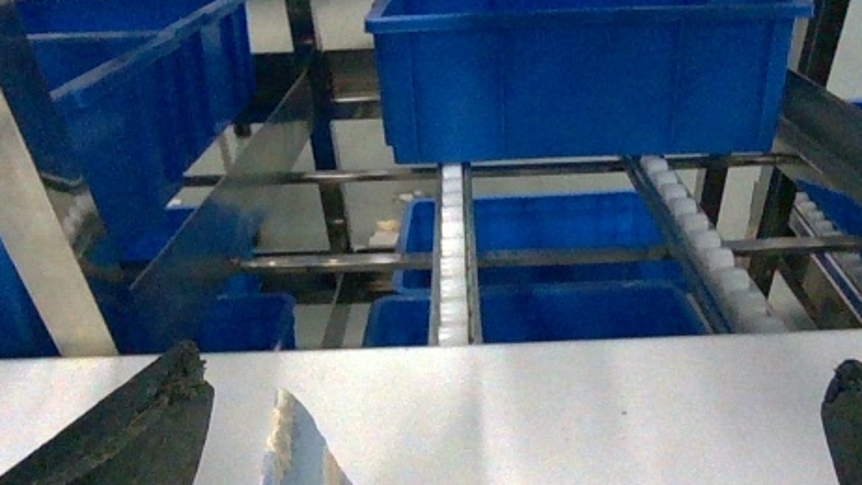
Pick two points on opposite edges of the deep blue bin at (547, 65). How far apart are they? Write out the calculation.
Physical size ≈ 43.8 cm
Opposite edges: (379, 72), (785, 57)
Size in pixels = sqrt((785 - 379)^2 + (72 - 57)^2) = 406 px
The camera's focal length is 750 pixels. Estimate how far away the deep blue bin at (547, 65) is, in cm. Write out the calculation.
Distance from the camera = focal length * physical size / size in pixels = 750 * 43.8 / 406 = 80.9 cm
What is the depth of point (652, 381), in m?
0.418
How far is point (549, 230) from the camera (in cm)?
127.6
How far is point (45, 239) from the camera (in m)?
0.408
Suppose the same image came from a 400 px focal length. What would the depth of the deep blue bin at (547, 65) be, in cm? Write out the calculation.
Distance from the camera = focal length * physical size / size in pixels = 400 * 43.8 / 406 = 43.2 cm
